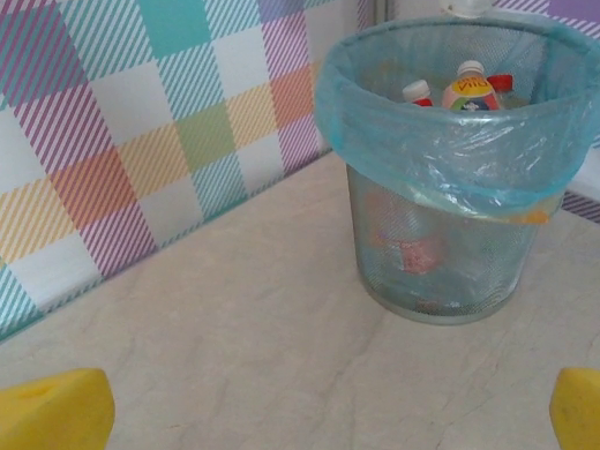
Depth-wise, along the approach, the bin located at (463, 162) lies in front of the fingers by 28.5 centimeters.
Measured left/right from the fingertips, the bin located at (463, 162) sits 11.0 centimeters right.
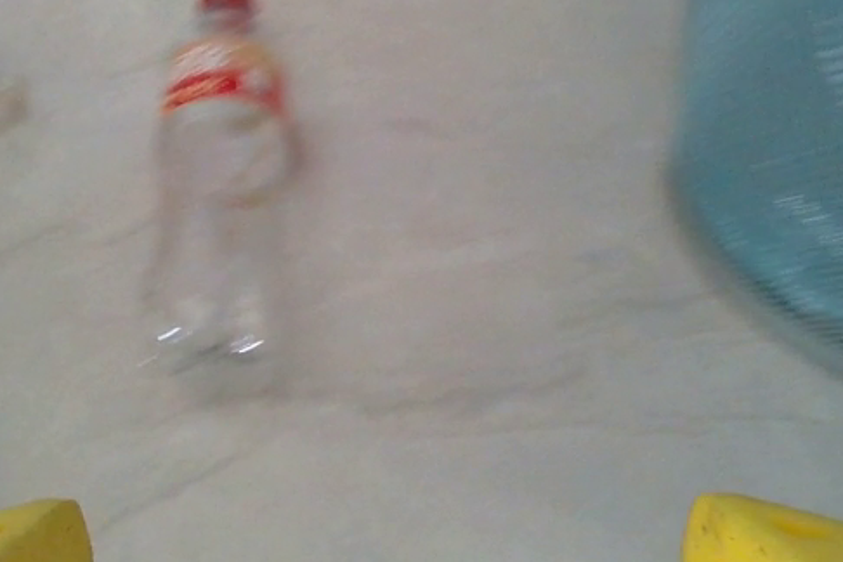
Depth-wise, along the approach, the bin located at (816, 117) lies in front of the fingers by 12.4 centimeters.
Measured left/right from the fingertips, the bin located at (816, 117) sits 12.3 centimeters right.
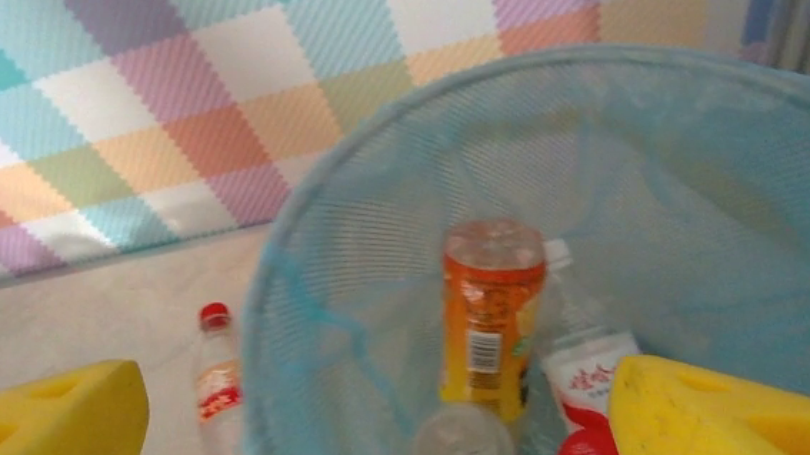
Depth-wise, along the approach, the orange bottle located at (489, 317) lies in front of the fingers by 18.7 centimeters.
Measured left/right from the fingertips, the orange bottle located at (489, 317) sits 6.8 centimeters right.
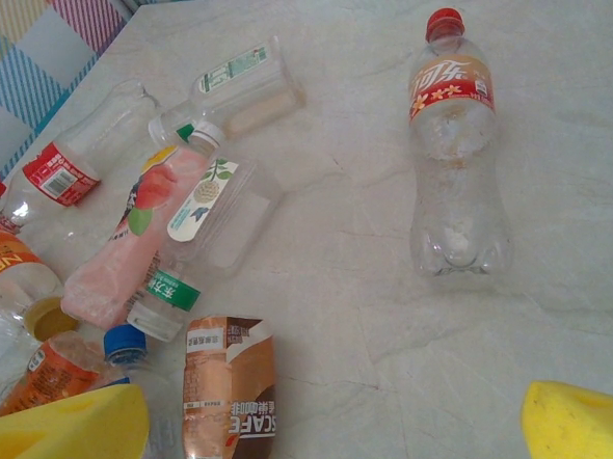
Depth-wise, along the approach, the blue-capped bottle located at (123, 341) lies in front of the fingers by 18.5 centimeters.
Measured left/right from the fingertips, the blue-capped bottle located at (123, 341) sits 16.2 centimeters left.
